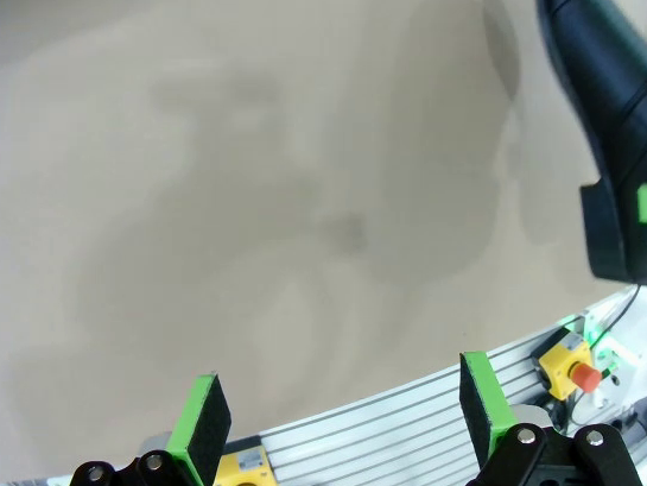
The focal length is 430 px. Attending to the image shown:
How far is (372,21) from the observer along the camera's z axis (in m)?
0.274

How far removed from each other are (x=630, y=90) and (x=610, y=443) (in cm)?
22.2

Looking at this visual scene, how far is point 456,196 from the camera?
0.327 meters

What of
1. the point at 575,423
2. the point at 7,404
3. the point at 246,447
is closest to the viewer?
the point at 7,404

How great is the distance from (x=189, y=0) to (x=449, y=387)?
21.40 inches

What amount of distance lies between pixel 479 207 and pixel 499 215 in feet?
0.077

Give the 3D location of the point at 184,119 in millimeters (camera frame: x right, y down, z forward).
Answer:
(-90, -80, 262)

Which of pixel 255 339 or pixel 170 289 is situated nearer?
pixel 170 289

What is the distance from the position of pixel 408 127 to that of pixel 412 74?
0.130 ft

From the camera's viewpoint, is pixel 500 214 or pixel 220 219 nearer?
pixel 220 219

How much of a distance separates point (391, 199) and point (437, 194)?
39 millimetres

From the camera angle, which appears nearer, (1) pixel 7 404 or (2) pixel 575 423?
(1) pixel 7 404

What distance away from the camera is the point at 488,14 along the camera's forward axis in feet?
0.960

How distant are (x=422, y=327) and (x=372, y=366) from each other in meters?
0.053

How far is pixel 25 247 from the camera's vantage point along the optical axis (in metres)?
0.252

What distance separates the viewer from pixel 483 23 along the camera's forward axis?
11.56 inches

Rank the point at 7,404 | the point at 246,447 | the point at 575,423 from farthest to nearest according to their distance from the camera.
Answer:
the point at 575,423, the point at 246,447, the point at 7,404

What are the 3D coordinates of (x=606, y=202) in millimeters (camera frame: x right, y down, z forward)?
(190, -28, 246)

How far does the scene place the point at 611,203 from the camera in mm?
241

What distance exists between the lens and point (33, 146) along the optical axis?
9.35 inches

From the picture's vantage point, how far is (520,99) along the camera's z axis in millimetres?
319

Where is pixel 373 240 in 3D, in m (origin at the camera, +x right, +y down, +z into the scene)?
(0.037, -0.002, 0.318)

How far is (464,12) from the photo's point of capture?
0.288 m
